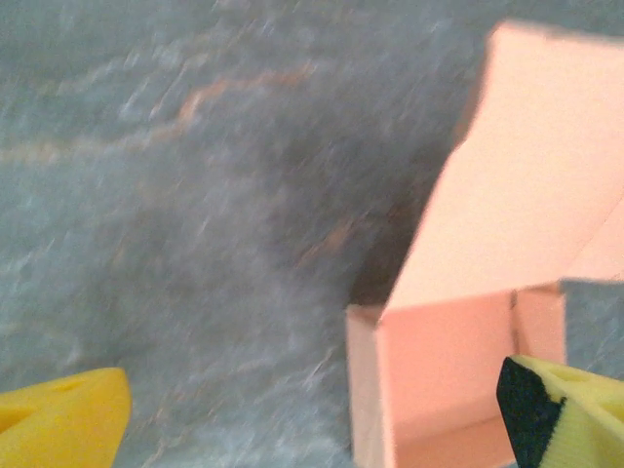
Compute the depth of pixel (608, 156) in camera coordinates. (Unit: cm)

19.4cm.

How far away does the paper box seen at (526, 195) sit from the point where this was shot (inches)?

7.5in.

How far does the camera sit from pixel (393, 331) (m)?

0.257m.

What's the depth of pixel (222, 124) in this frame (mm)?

215mm.

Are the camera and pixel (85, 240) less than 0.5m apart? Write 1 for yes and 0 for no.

1

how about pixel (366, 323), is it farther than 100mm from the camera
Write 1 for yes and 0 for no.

1

